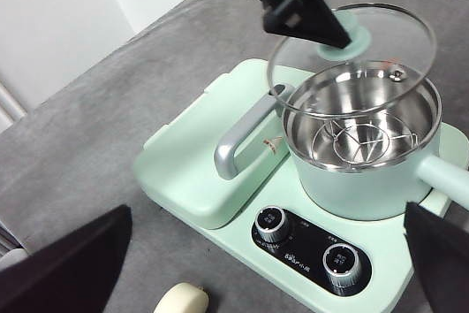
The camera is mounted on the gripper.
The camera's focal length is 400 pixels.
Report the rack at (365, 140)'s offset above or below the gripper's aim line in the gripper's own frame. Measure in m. down 0.088
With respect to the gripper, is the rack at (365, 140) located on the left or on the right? right
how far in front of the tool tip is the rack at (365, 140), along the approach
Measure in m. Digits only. 0.256
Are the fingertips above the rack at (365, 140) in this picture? no
